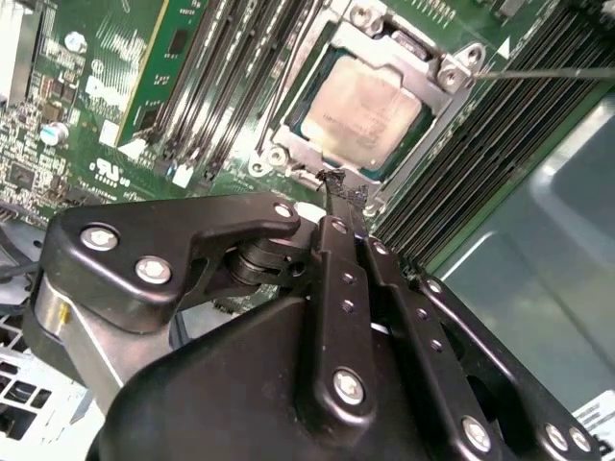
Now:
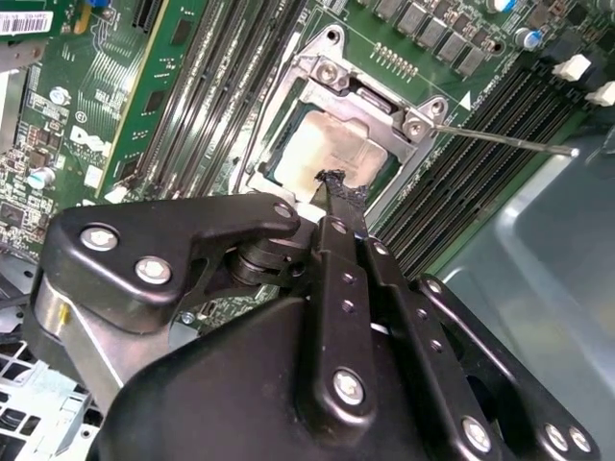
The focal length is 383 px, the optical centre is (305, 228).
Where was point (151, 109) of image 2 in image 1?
[174, 51]
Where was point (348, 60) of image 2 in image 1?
[382, 1]
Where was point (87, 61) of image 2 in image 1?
[105, 4]
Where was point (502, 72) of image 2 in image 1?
[544, 16]
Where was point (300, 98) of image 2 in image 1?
[331, 42]
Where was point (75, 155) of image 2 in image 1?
[90, 109]
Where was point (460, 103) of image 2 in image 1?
[498, 50]
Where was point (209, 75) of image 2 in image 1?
[234, 17]
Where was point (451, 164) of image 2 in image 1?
[485, 119]
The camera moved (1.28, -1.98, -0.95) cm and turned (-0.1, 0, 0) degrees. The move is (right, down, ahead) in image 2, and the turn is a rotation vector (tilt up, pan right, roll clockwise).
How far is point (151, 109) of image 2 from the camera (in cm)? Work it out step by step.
Match in image 1: (174, 51)
Lens distortion: small
With the camera's turn undone = (174, 51) rotated by (0.1, 0, 0) degrees = (174, 50)
Disparity in y = 50 − 109 = -59 px
Pixels from centre = 50 − 228 = -178 px
Depth = (focal length × move down − pixels from centre × move ahead) ÷ disparity = (383 × (-1.98) − (-178) × (-0.95)) ÷ (-59) = (-758.34 − 169.1) ÷ (-59) = -927.44 ÷ (-59) = 15.7 cm
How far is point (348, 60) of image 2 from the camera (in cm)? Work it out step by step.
Match in image 1: (382, 1)
Lens distortion: small
With the camera's turn undone = (382, 1) rotated by (0.1, 0, 0) degrees = (382, 0)
Disparity in y = 0 − 60 = -60 px
Pixels from centre = 0 − 228 = -228 px
Depth = (focal length × move down − pixels from centre × move ahead) ÷ disparity = (383 × (-1.98) − (-228) × (-0.95)) ÷ (-60) = (-758.34 − 216.6) ÷ (-60) = -974.94 ÷ (-60) = 16.2 cm
